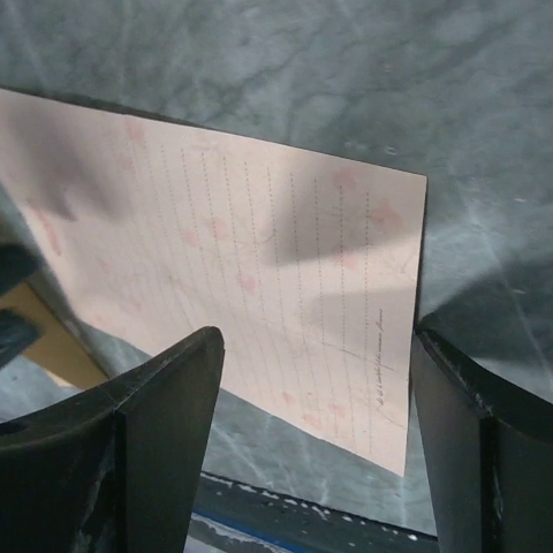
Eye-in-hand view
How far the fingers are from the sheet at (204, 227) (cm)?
Around 5.9 centimeters
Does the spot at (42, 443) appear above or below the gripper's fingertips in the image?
Below
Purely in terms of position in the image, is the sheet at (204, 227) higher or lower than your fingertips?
Higher
